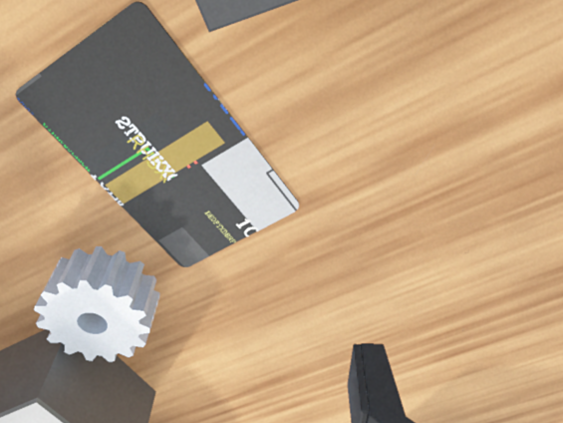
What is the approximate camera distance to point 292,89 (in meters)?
0.185

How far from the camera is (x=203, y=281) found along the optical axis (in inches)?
9.13

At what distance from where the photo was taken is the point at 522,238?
0.706ft

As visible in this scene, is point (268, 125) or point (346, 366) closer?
point (268, 125)

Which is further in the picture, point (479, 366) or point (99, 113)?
point (479, 366)

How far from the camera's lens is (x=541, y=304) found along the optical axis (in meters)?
0.233

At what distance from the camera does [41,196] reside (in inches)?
8.31

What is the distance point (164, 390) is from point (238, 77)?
6.16 inches

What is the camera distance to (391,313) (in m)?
0.239

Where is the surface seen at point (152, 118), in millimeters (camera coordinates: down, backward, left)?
(-30, -191, 41)

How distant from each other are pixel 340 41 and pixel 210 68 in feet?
0.131

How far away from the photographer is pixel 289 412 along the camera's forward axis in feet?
0.910

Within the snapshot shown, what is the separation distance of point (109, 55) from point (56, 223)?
0.071 meters

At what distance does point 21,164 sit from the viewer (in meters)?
0.204

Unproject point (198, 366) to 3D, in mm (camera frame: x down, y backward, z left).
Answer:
(68, -261, 36)

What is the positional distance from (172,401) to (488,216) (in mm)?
165

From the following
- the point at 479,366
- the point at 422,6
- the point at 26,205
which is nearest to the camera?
the point at 422,6
